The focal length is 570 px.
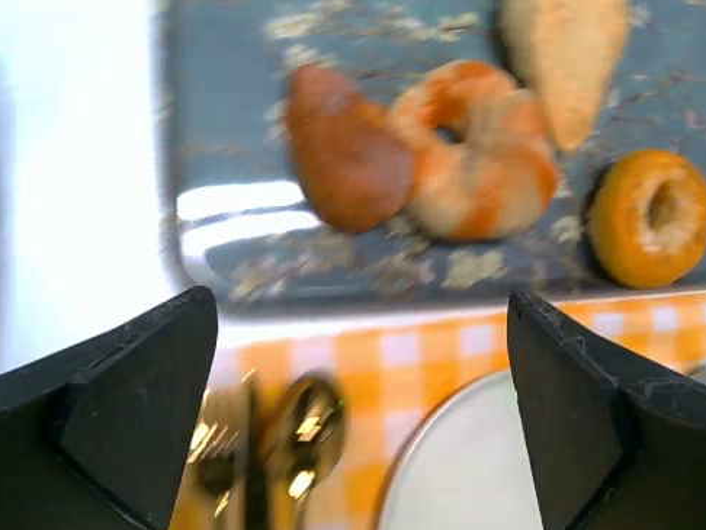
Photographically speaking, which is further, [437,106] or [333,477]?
[437,106]

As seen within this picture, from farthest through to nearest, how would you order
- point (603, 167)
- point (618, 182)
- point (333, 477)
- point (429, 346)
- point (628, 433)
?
1. point (603, 167)
2. point (618, 182)
3. point (429, 346)
4. point (333, 477)
5. point (628, 433)

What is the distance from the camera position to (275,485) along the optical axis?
0.304 m

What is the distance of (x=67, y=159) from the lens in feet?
0.962

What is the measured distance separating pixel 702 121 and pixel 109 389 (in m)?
0.487

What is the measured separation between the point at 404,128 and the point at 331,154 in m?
0.053

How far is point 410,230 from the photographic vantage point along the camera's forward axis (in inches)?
13.62

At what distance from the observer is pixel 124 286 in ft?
0.973

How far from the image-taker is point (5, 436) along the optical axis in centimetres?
7.0

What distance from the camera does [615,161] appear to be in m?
0.402

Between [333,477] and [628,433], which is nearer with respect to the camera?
[628,433]

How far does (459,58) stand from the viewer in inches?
14.43

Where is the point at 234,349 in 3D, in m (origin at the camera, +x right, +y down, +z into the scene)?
(-0.062, 0.044, 0.308)

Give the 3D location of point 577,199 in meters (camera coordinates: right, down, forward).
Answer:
(0.156, -0.045, 0.387)

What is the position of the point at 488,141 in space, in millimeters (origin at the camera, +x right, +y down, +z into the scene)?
(78, -71, 321)

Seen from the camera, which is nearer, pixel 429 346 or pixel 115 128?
pixel 115 128

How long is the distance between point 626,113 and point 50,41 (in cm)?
37.9

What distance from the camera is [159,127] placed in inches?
12.11

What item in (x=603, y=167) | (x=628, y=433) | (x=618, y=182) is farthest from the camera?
(x=603, y=167)

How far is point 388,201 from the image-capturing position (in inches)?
12.21

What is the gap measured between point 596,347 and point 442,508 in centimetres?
26.0

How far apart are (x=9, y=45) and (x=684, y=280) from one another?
0.449 metres

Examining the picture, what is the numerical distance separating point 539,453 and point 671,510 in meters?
0.055
